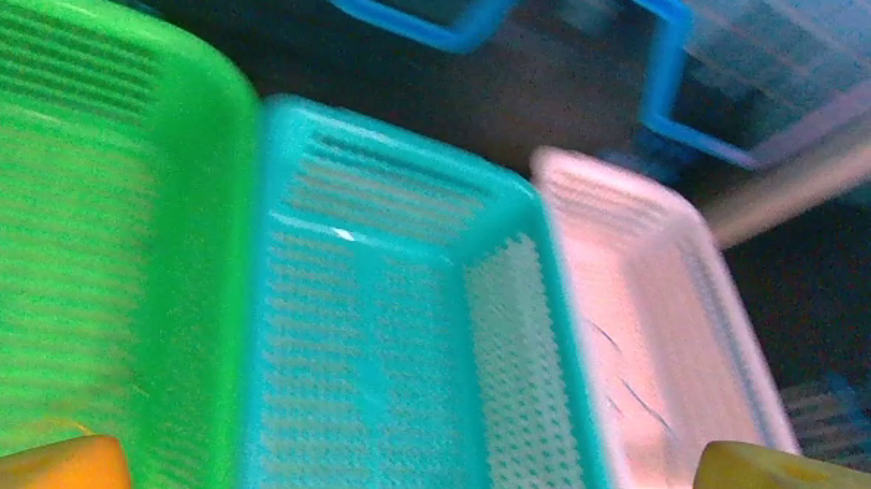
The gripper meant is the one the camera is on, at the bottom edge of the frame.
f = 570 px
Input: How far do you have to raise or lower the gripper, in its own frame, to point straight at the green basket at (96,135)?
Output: down 3.6 cm
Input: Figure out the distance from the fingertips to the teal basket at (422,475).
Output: 37.0 cm
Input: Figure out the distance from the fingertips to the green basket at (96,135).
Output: 41.7 cm
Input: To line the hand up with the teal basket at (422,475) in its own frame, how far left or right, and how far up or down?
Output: right 1.1 cm; down 27.4 cm
